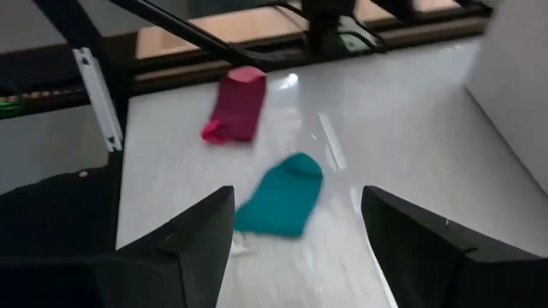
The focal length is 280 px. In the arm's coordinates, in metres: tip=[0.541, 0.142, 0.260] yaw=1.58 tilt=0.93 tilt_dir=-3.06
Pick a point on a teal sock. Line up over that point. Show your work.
Teal sock: at (275, 213)
Where the gripper would land: (304, 284)
Error right in the picture ≈ -0.031 m
Error up in the picture ≈ 0.082 m
Picture right, in the arm's axes = (cos(yaw), sin(yaw)) = (cos(1.58), sin(1.58)) = (-0.009, 1.000)
Picture up, in the arm's axes = (-sin(yaw), cos(yaw)) = (-1.000, -0.009)
Move = error right × picture right + error up × picture up = -0.031 × (-0.009, 1.000) + 0.082 × (-1.000, -0.009) = (-0.082, -0.032) m
Goal = tip + move = (0.541, 0.142) + (-0.082, -0.032) = (0.459, 0.110) m
Distance to move = √((-0.082)² + (-0.032)²) = 0.088 m
Lined up before the move (within 0.02 m)? 0.088 ≥ 0.02, so no
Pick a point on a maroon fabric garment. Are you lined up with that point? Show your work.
Maroon fabric garment: at (231, 125)
Where the gripper would land: (304, 284)
Error right in the picture ≈ -0.095 m
Error up in the picture ≈ 0.216 m
Picture right, in the arm's axes = (cos(yaw), sin(yaw)) = (cos(1.58), sin(1.58)) = (-0.009, 1.000)
Picture up, in the arm's axes = (-sin(yaw), cos(yaw)) = (-1.000, -0.009)
Move = error right × picture right + error up × picture up = -0.095 × (-0.009, 1.000) + 0.216 × (-1.000, -0.009) = (-0.215, -0.097) m
Goal = tip + move = (0.541, 0.142) + (-0.215, -0.097) = (0.326, 0.045) m
Distance to move = √((-0.215)² + (-0.097)²) = 0.236 m
Lined up (within 0.02 m)? 0.236 ≥ 0.02, so no
